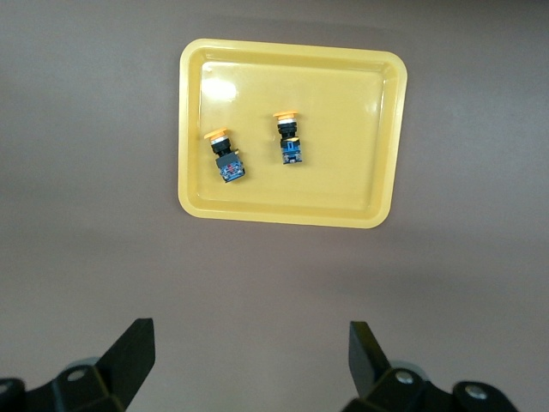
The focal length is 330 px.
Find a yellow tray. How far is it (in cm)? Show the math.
Position in the image: (346, 92)
Edges: (179, 126), (398, 141)
Size in the image = sqrt((398 - 179)^2 + (141 - 126)^2) = 220 px
Real size ≈ 33.5 cm
Distance from the camera = focal length * real size / size in the image = 330 * 33.5 / 220 = 50.2 cm
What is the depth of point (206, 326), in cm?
59.1
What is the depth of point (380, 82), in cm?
51.0
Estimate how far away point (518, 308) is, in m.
0.58
